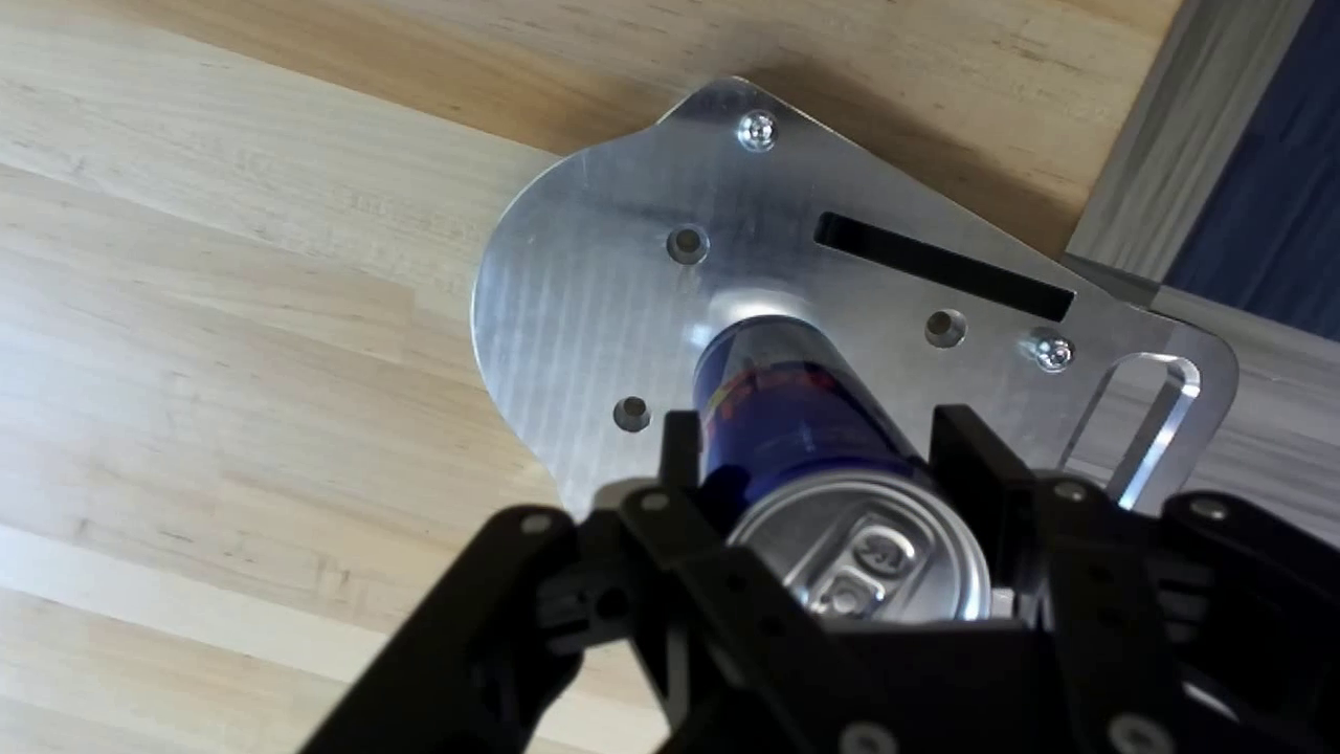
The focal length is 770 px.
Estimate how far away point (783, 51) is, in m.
0.28
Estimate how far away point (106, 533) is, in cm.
35.0
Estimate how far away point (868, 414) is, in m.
0.16
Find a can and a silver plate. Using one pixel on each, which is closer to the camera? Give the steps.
Can: at (844, 519), depth ≈ 13.1 cm
Silver plate: at (598, 320), depth ≈ 29.3 cm
Compare the depths: 13.1 < 29.3
Answer: can
